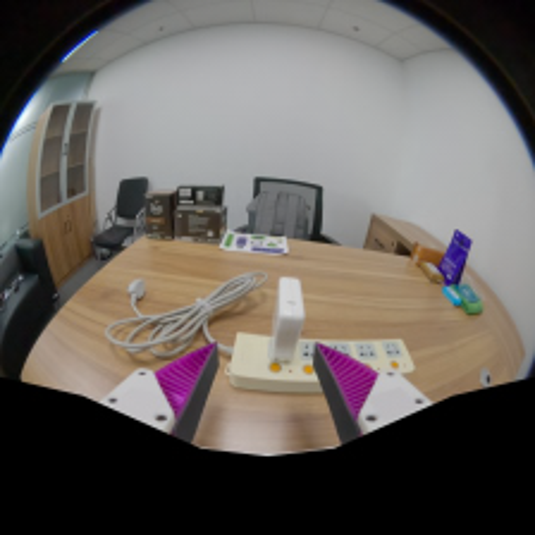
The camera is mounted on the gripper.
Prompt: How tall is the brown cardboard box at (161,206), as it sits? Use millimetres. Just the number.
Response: 140

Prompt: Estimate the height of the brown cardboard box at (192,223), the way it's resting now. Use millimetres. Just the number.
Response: 101

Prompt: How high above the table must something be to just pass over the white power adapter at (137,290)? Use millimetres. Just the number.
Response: 32

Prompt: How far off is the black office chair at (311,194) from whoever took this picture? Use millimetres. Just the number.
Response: 1155

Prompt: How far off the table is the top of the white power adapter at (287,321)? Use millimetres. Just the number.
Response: 111

